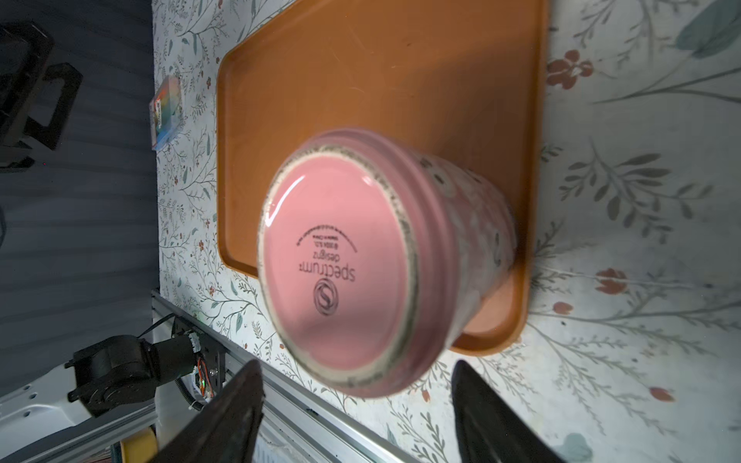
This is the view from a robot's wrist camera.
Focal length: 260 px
* **claw alignment to the orange tray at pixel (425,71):** Right by 2.0 inches, up by 3.8 inches
